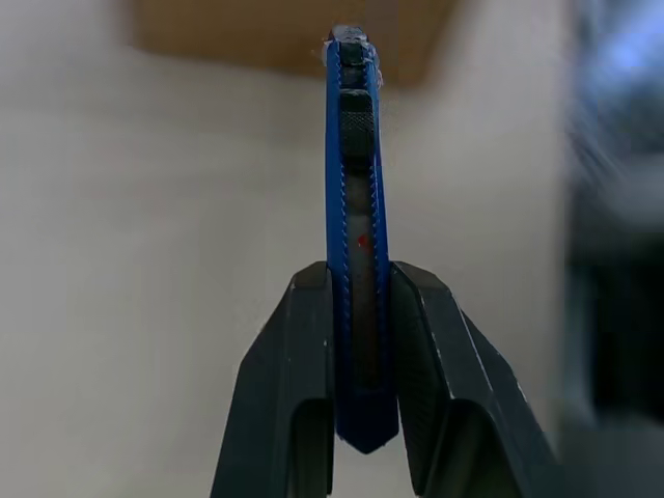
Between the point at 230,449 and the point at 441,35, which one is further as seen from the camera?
the point at 441,35

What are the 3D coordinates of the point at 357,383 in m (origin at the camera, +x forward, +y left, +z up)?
(0.081, -0.005, -0.026)

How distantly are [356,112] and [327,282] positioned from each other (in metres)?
0.05

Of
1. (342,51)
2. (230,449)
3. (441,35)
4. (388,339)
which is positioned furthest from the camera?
(441,35)

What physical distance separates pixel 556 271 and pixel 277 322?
0.455ft

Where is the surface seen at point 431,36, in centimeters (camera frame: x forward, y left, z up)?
(17.2, -4.2, 9.1)

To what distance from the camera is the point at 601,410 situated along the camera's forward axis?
0.471 feet

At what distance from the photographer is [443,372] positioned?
0.06 metres

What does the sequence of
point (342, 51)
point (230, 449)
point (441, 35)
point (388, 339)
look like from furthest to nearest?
point (441, 35)
point (342, 51)
point (388, 339)
point (230, 449)

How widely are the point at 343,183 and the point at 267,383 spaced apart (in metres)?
0.05

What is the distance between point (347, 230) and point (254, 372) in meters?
0.04

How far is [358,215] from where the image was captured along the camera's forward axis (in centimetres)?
9.5

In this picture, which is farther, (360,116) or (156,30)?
(156,30)

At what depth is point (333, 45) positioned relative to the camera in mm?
119

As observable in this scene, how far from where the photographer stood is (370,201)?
9.6 centimetres

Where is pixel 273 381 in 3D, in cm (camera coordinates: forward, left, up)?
(6.2, 0.9, -2.0)

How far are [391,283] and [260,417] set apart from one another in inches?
1.55

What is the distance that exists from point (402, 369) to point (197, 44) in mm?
188

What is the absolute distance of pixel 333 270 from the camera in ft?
0.29

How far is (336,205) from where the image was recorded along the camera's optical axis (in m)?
0.10

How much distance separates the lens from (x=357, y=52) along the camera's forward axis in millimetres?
118

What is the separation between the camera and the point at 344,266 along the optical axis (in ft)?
0.29

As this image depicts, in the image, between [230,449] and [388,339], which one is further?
[388,339]
